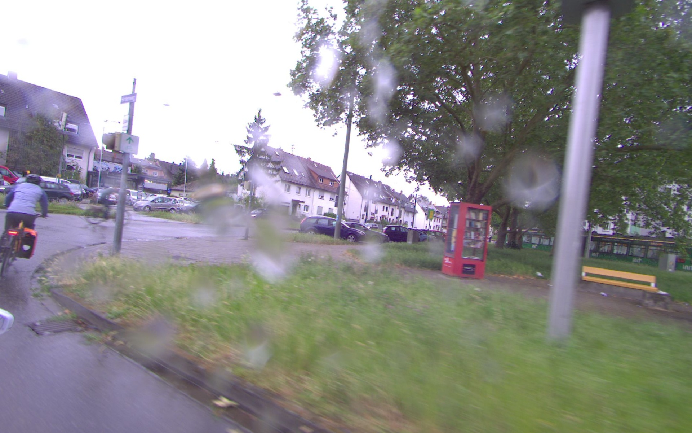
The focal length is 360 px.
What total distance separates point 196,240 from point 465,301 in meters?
12.9

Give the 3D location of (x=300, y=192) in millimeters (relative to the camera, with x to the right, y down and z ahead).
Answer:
(-8356, -5695, 62399)

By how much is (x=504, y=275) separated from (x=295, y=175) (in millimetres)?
52819

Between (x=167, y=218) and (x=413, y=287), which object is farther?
(x=167, y=218)

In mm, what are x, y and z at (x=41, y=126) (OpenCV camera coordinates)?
(-36142, -11337, 41957)

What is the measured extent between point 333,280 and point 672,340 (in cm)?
480

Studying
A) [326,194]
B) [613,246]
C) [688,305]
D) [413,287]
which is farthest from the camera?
[326,194]

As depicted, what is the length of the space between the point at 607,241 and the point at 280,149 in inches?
1980

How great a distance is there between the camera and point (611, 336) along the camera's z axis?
439cm

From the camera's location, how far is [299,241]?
19.1 meters

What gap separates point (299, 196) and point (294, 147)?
11.7m

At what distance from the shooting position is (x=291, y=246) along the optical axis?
625 inches

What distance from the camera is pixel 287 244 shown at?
674 inches

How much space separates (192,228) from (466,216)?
15.6m

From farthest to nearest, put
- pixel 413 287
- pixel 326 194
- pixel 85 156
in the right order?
1. pixel 326 194
2. pixel 85 156
3. pixel 413 287

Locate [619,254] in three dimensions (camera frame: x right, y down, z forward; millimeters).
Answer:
(29285, 2958, 38346)

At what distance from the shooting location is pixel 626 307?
9.16 meters

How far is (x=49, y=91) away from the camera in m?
49.4

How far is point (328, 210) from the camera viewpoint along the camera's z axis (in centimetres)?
7079

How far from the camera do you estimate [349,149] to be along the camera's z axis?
21.2m

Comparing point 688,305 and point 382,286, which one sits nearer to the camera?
point 382,286

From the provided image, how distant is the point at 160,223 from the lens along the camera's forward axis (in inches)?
809

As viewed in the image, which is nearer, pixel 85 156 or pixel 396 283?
pixel 396 283
